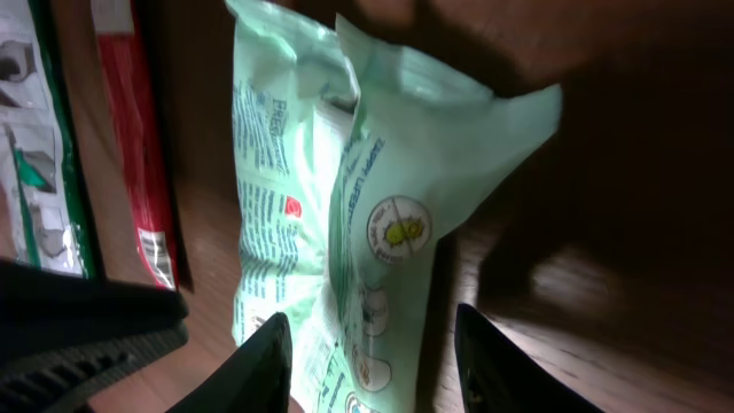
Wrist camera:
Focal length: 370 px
- For the TCP to reach the pale green packet at (442, 139), what translation is needed in the TCP frame? Answer in a sentence.
- Seen from the gripper's frame, the fingertips reach the pale green packet at (442, 139) by moving 0.015 m to the right, 0.054 m up and 0.005 m back.
- Tell me the distance between the camera and the red plastic snack packet at (120, 85). Answer in a sentence.
- The distance between the lens and the red plastic snack packet at (120, 85) is 0.151 m.
- Lateral shift needed to align the end effector with the red plastic snack packet at (120, 85)? Answer in a sentence.
- Seen from the wrist camera, the red plastic snack packet at (120, 85) is offset from the fingertips by 0.100 m to the left.
- From the gripper's perspective, how far above or below its aim is the red plastic snack packet at (120, 85)? Answer in a sentence.
- The gripper-frame vertical offset from the gripper line to the red plastic snack packet at (120, 85) comes out to 0.053 m up.
